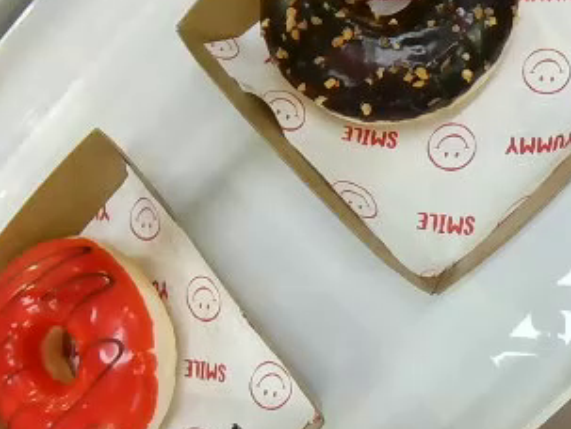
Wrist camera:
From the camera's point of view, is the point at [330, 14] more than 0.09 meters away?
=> yes
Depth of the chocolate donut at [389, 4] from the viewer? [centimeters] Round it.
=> 24
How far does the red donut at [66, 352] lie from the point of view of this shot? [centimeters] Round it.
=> 27
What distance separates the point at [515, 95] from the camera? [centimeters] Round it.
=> 23
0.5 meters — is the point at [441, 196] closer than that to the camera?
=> yes
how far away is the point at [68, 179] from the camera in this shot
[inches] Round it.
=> 11
